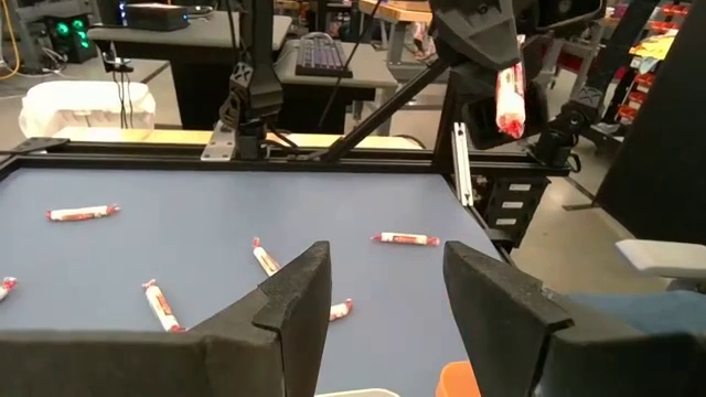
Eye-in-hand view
Input: Estimate the sideways and vertical offset of the pink-and-white candy stick located at (339, 309) from the gripper's line of sight. Tell me briefly.
Output: About 29 mm left and 185 mm down.
Input: how far till the fingertips are even with the pink-and-white candy stick located at (339, 309)
Tell me briefly.
Output: Approx. 226 mm.
